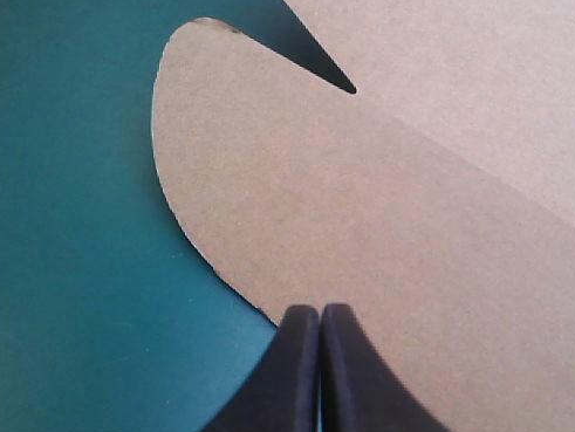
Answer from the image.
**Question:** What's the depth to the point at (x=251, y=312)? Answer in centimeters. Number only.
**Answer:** 24.6

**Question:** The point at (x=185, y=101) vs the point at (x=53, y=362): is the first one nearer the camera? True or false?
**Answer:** False.

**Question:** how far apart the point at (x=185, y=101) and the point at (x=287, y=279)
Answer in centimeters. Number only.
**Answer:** 10.8

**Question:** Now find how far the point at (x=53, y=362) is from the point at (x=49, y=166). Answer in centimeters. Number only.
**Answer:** 9.5

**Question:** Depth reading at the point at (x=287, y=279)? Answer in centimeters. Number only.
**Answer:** 24.8

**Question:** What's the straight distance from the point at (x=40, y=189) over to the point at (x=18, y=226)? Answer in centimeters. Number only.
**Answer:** 2.0

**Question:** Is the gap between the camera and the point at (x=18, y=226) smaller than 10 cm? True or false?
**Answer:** False.

